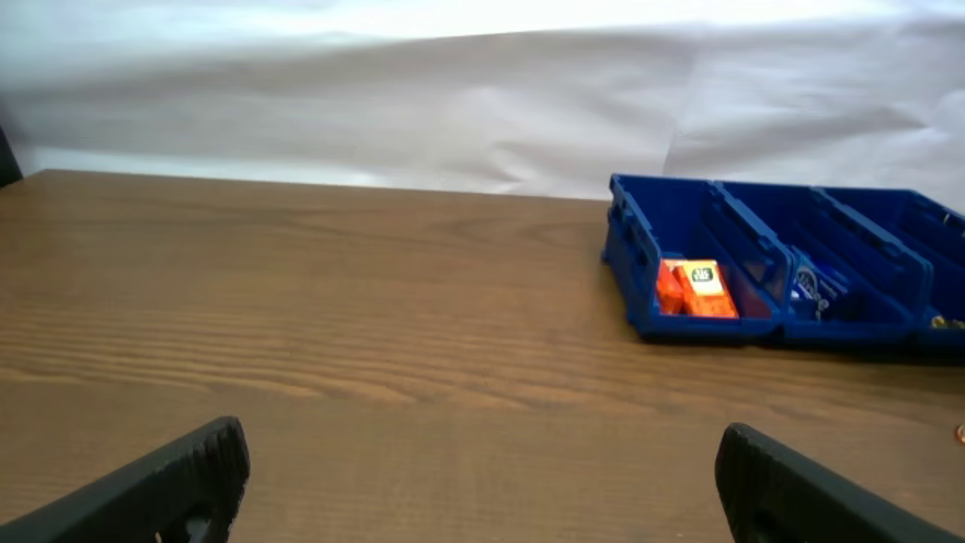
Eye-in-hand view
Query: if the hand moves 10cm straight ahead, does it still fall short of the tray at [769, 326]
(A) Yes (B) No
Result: A
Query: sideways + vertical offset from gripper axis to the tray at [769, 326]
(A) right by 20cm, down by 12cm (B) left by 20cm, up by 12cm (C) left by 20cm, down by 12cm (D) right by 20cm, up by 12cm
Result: A
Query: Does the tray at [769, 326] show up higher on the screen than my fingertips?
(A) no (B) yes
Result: B
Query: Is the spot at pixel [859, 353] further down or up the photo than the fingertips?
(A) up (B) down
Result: A
